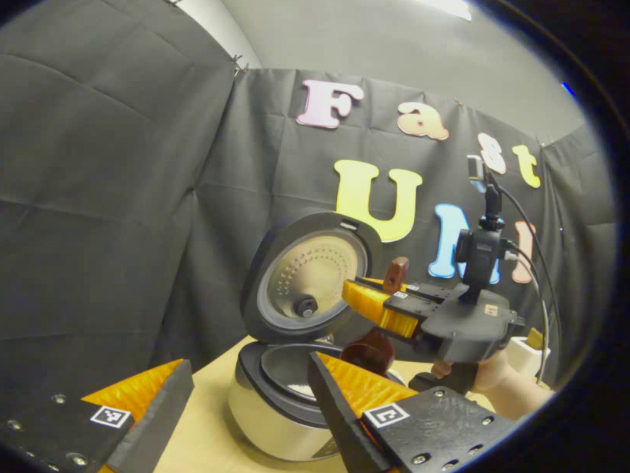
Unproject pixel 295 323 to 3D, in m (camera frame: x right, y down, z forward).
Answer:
(-0.030, 0.178, 0.421)

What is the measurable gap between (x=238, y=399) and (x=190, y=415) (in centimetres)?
11.9

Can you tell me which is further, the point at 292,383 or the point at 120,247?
the point at 120,247

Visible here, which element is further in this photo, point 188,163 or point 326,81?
point 326,81

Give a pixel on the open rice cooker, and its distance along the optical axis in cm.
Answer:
(281, 412), 20.2 cm

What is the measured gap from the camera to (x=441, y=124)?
97.7cm

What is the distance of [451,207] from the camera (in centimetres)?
90.4

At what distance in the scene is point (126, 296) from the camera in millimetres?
536

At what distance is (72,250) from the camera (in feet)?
1.217

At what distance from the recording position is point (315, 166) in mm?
941

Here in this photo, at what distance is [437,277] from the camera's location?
87.3cm

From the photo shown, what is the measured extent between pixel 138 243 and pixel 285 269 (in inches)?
20.41

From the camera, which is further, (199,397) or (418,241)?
(418,241)

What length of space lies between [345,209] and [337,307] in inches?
20.29

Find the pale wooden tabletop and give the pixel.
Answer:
(211,466)

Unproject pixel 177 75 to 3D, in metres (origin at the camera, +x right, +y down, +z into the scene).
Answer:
(-0.472, -0.728, 0.645)

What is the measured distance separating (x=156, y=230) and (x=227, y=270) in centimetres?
30.7

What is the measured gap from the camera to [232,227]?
0.855 metres

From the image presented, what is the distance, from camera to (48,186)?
0.291 metres
